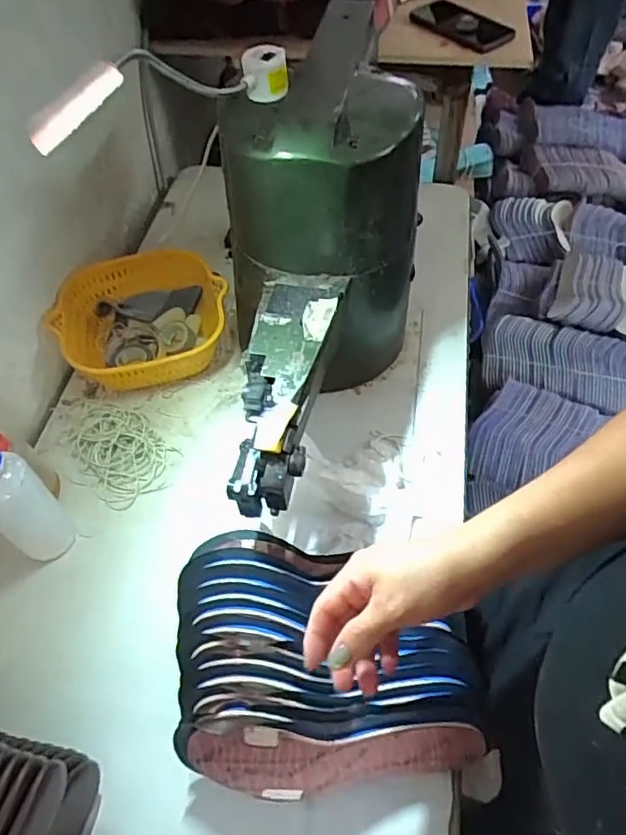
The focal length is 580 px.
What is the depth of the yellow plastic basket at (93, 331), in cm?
77.1
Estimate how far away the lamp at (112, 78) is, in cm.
42.7
